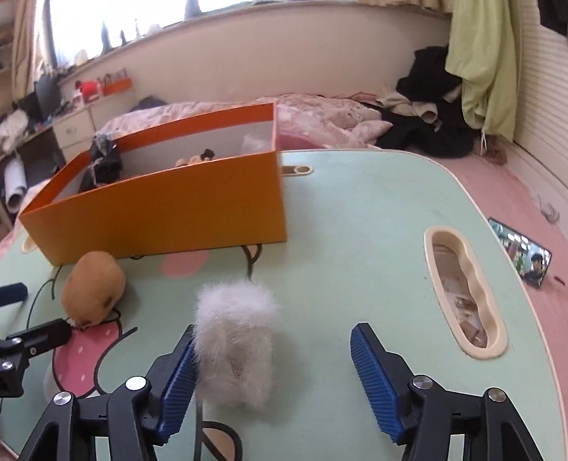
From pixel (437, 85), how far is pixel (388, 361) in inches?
48.5 inches.
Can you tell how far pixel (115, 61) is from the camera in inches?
48.6 inches.
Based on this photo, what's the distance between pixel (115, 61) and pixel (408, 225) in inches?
74.7 inches.
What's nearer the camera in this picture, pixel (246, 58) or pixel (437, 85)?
Pixel (437, 85).
